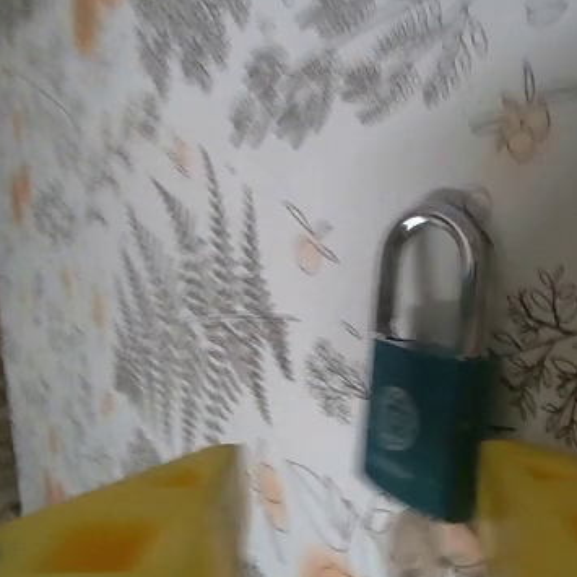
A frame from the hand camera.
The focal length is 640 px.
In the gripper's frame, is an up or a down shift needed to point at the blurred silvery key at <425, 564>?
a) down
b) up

a

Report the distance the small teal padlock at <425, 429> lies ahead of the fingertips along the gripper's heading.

8 millimeters.

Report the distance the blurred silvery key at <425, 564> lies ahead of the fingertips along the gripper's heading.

12 millimeters.

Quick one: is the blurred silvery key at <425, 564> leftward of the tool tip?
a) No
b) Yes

a

